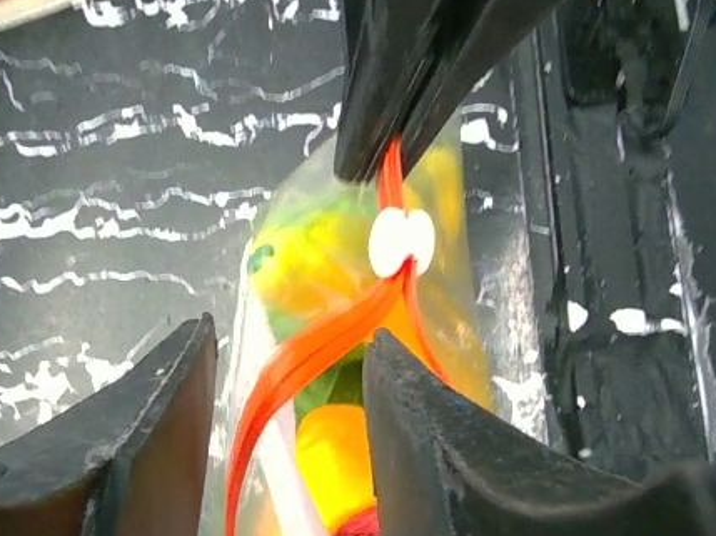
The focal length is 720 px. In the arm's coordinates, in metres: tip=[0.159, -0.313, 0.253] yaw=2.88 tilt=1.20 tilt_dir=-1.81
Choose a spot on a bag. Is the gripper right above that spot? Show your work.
Bag: at (336, 254)
Where the gripper would land: (287, 349)
Gap right in the image ~ 0.010 m
Gap up in the image ~ 0.027 m
Image right, in the arm's axes = (cos(yaw), sin(yaw)) = (cos(2.88), sin(2.88)) = (-0.966, 0.259)
Image up, in the arm's axes = (-sin(yaw), cos(yaw)) = (-0.259, -0.966)
Move = gap right * image right + gap up * image up = 0.010 * (-0.966, 0.259) + 0.027 * (-0.259, -0.966) = (-0.017, -0.023) m
Target = tip + move = (0.159, -0.313) + (-0.017, -0.023) = (0.142, -0.336) m
Distance to move = sqrt((-0.017)**2 + (-0.023)**2) = 0.029 m
Lined up (within 0.02 m)? 0.029 >= 0.02, so no
